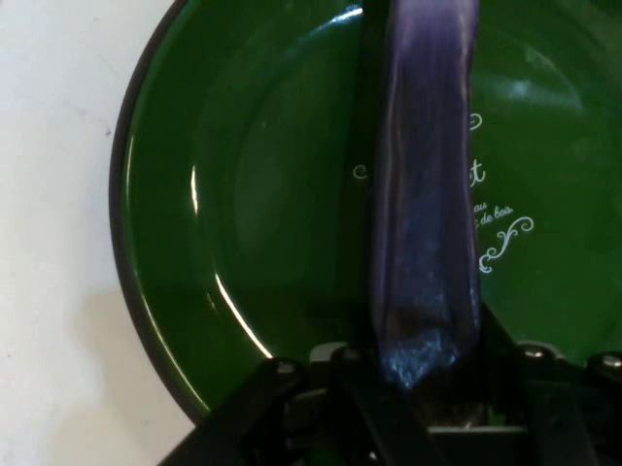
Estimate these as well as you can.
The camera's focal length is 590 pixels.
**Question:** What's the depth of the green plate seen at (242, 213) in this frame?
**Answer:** 217 millimetres.

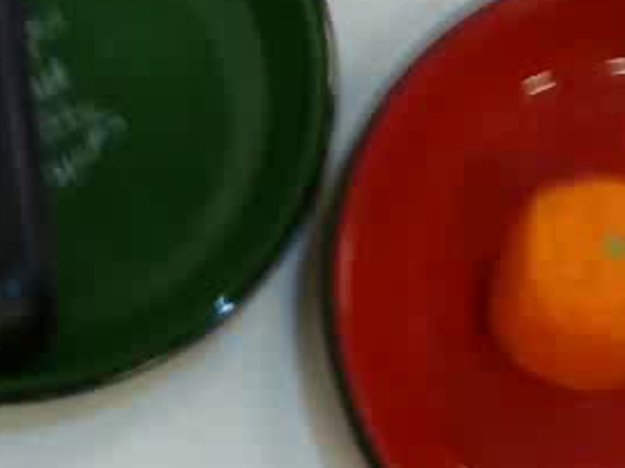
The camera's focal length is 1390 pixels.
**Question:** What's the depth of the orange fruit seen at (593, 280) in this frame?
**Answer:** 419 millimetres.

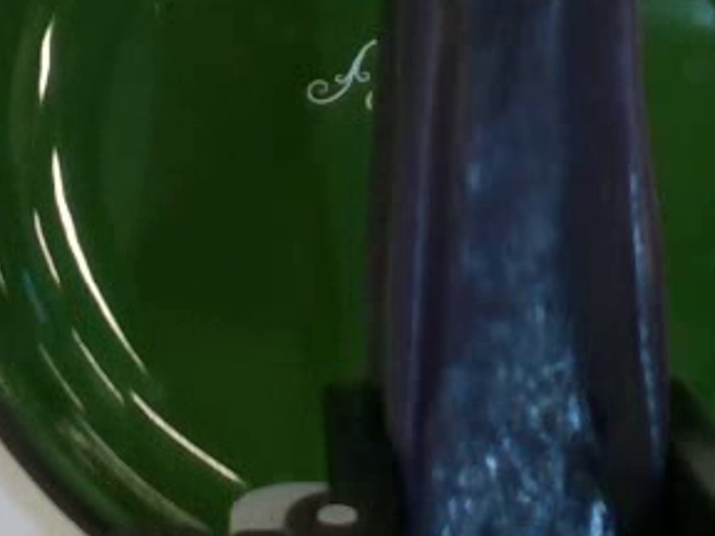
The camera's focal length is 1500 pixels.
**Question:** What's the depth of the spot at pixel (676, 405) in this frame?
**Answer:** 169 millimetres.

